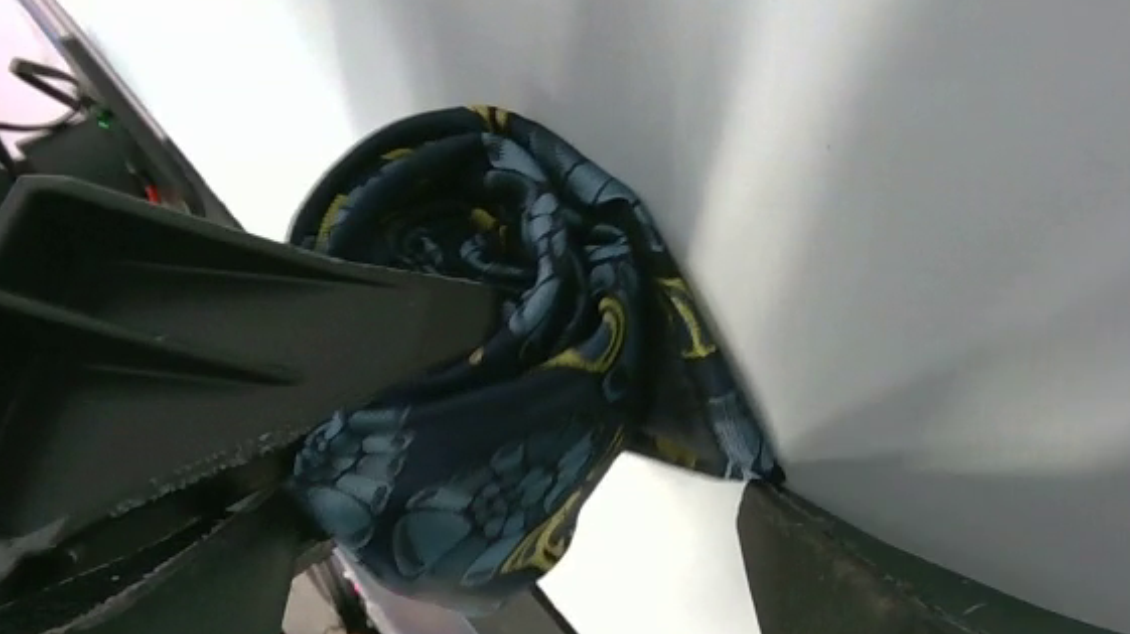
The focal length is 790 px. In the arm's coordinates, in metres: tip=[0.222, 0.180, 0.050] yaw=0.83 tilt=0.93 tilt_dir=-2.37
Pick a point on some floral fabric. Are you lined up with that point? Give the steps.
Floral fabric: at (456, 484)
Where the gripper would land if lowered vertically: (653, 389)
Offset right in the image ≈ 0.007 m (measured in the arm's xy plane; from this camera angle, the point appears left of the landing spot)
Offset up in the image ≈ 0.019 m (measured in the arm's xy plane; from this camera angle, the point appears below the landing spot)
Image right, in the arm's axes = (cos(yaw), sin(yaw)) = (cos(0.83), sin(0.83)) = (0.675, 0.738)
Image up, in the arm's axes = (-sin(yaw), cos(yaw)) = (-0.738, 0.675)
Move = offset right · image right + offset up · image up = 0.007 · (0.675, 0.738) + 0.019 · (-0.738, 0.675) = (-0.009, 0.018) m
New position = tip + move = (0.222, 0.180) + (-0.009, 0.018) = (0.213, 0.198) m
Distance to move = √((-0.009)² + 0.018²) = 0.02012 m
Lined up (within 0.02 m)? 0.02012 ≥ 0.02, so no
